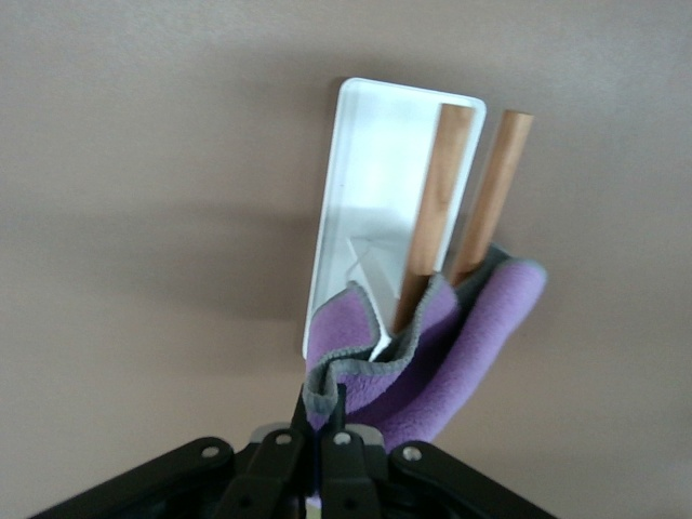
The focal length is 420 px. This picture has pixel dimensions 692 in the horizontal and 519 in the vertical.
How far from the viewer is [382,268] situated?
1.041 feet

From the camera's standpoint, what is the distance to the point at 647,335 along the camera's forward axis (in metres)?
0.435

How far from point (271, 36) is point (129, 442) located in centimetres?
38.6

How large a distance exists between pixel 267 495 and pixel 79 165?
28.6cm

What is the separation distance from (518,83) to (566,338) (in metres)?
0.257

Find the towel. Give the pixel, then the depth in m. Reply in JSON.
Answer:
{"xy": [453, 346], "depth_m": 0.211}

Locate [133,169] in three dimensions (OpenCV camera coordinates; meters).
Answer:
(-0.152, -0.067, 0.293)

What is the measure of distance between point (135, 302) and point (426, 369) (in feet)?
0.829

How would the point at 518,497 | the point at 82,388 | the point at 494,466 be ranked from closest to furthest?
1. the point at 518,497
2. the point at 82,388
3. the point at 494,466

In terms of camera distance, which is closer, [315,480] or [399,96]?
[315,480]

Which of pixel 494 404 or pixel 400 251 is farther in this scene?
pixel 494 404

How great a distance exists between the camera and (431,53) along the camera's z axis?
0.286m

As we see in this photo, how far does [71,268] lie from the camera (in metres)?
0.319

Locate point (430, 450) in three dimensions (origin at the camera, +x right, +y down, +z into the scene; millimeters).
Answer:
(22, 50, 112)

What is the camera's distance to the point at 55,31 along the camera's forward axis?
251mm

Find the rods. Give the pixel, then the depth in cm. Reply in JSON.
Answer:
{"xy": [439, 216], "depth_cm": 19.8}

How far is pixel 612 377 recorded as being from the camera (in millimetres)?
456

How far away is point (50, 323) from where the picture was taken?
1.104 feet

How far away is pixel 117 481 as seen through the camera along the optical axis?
0.099 metres
